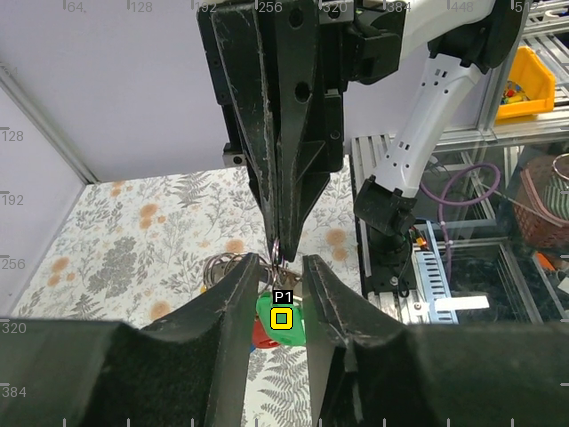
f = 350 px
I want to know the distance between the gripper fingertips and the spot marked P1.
3.2 centimeters

